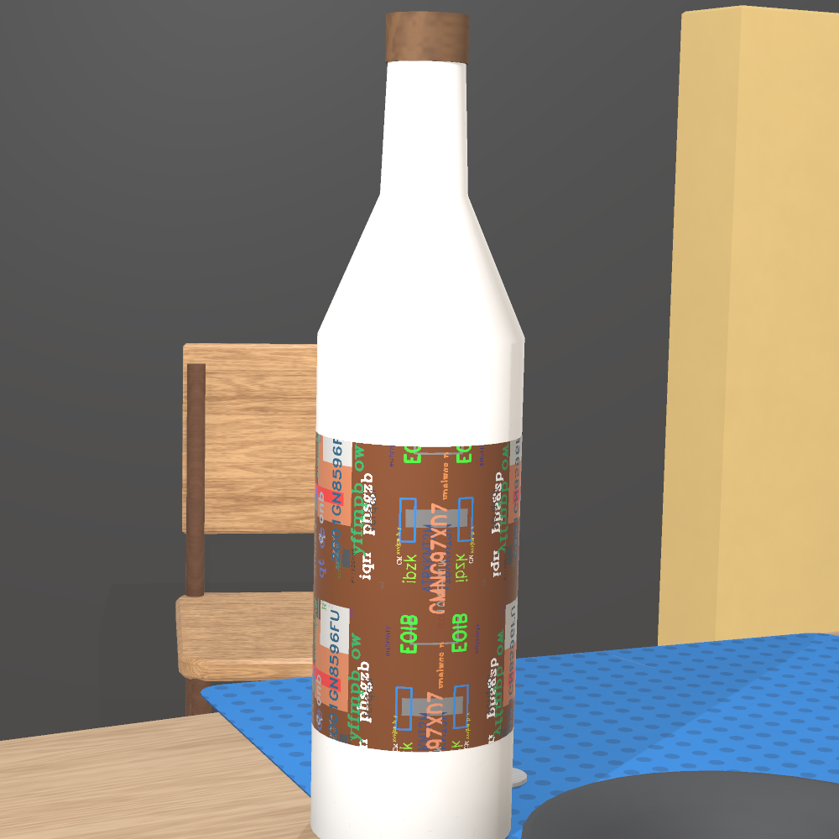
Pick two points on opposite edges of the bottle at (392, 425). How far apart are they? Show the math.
True size ≈ 7.4 cm
Opposite edges: (316, 424), (521, 427)
Size in pixels = √((521 - 316)² + (427 - 424)²) = 205 px
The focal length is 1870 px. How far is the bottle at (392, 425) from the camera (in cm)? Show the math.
Depth = focal length · true size / size in pixels = 1870 · 7.4 / 205 = 67.5 cm
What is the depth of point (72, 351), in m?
2.984
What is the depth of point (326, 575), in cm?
67.6
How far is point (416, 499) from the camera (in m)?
0.654
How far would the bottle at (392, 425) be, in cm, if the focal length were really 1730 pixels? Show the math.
Depth = focal length · true size / size in pixels = 1730 · 7.4 / 205 = 62.4 cm
